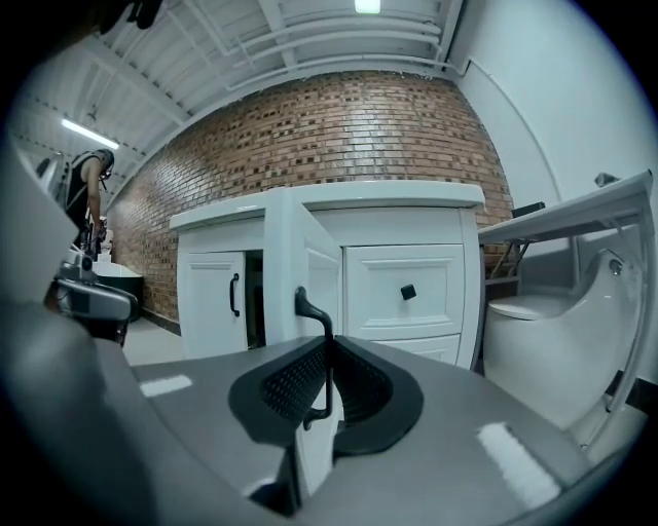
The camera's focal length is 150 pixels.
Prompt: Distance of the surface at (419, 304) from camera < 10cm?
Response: No

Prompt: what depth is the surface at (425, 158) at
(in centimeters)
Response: 73.2cm

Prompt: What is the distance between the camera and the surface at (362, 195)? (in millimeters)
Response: 310mm

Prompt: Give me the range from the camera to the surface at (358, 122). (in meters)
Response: 0.823m

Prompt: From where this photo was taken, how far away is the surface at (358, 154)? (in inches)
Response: 32.1in

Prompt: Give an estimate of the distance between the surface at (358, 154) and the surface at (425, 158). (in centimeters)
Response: 40.0cm

